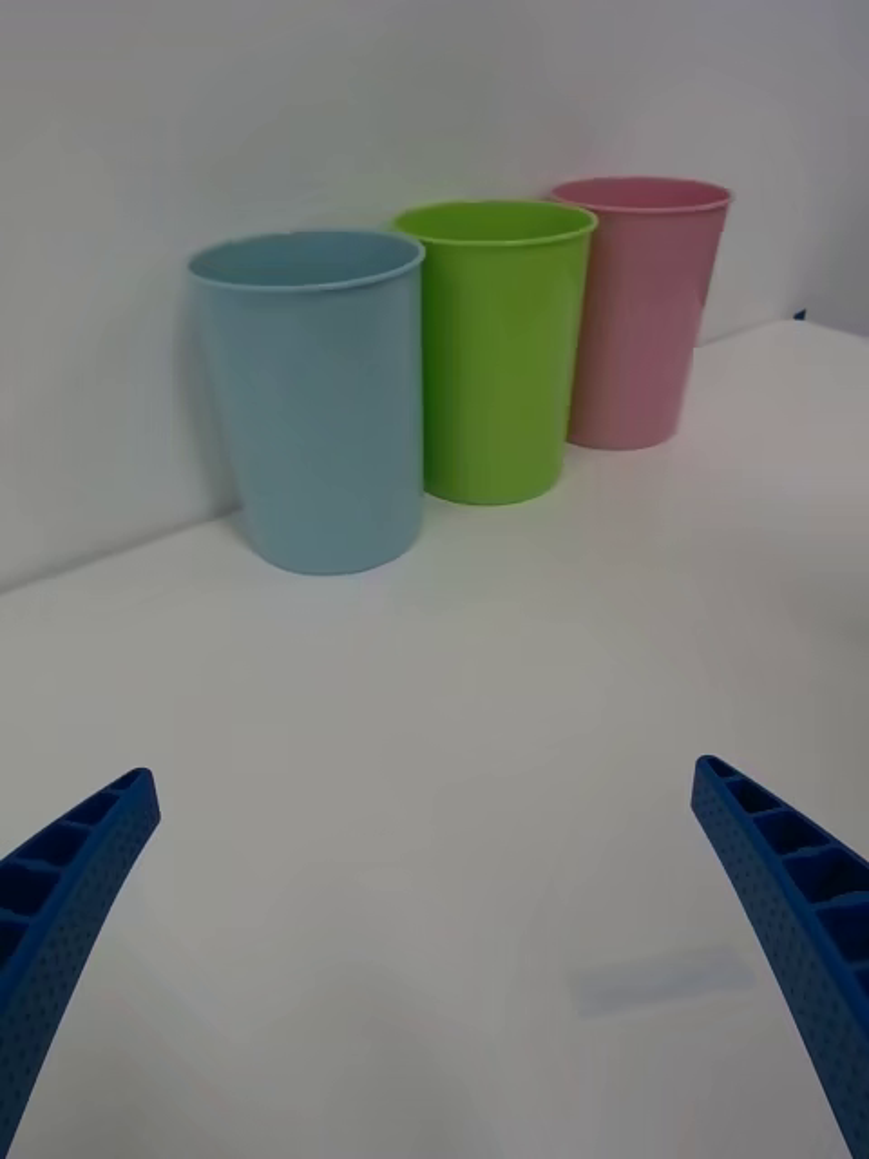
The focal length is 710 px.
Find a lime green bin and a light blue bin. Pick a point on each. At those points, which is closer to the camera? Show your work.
Lime green bin: at (495, 364), depth ≈ 56.2 cm
Light blue bin: at (326, 417), depth ≈ 48.5 cm
Depths: 48.5 < 56.2
Answer: light blue bin
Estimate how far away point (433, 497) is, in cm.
65.8
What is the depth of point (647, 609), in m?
0.514
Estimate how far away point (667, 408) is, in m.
0.710
